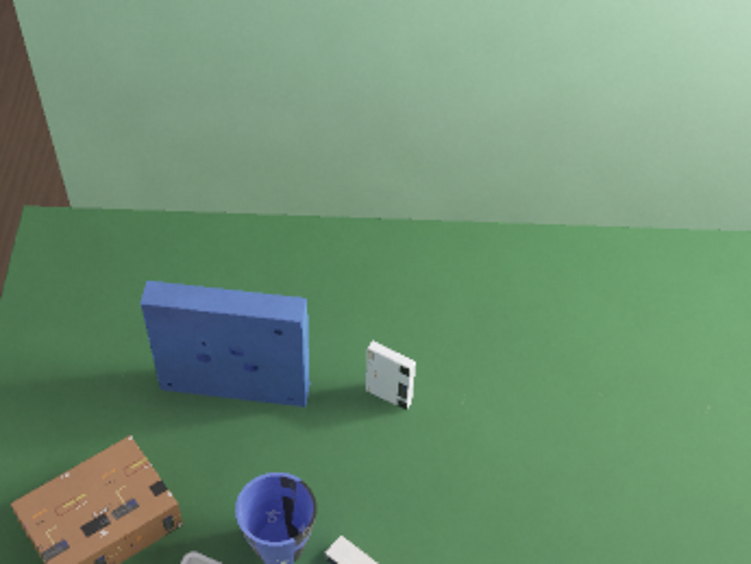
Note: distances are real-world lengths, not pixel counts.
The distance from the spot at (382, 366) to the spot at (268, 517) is 162 millimeters.
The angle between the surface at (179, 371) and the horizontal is 90°.
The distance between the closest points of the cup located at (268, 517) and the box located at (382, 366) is 136 millimeters.
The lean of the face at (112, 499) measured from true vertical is 90°.
